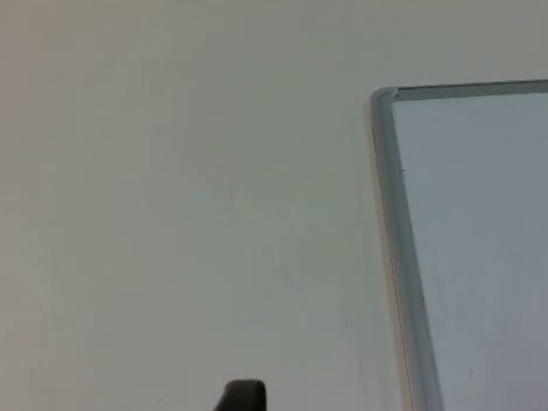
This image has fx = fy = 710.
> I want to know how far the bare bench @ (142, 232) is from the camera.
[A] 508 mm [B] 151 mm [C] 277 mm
A
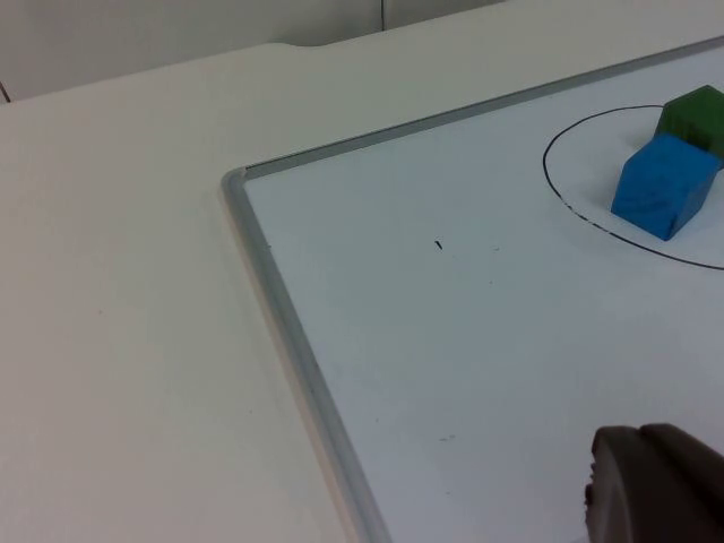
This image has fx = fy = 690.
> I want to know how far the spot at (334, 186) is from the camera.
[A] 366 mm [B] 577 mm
B
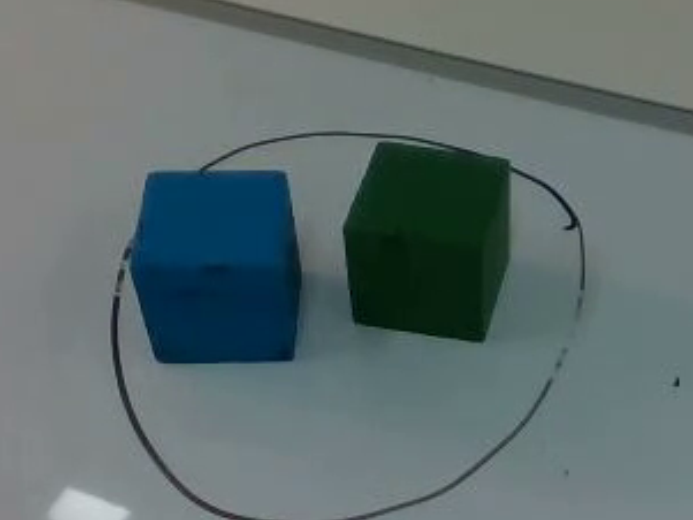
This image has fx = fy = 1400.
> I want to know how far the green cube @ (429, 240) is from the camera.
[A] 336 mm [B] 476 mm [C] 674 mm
B
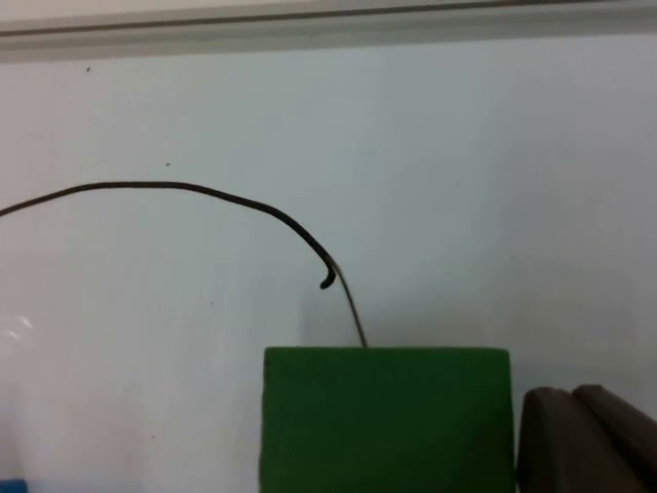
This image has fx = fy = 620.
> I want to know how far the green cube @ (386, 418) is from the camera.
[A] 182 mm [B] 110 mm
B
